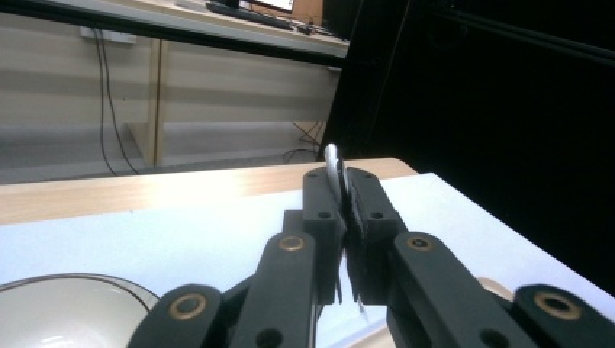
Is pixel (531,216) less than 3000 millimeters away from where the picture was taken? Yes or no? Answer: Yes
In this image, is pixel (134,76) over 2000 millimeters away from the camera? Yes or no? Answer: No
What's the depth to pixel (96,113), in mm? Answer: Looks like 1199 millimeters.
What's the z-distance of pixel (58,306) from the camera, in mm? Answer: Close to 193 millimeters.
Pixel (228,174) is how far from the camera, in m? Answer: I'd say 0.51 meters.
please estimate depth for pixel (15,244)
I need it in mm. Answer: Around 282 millimeters.
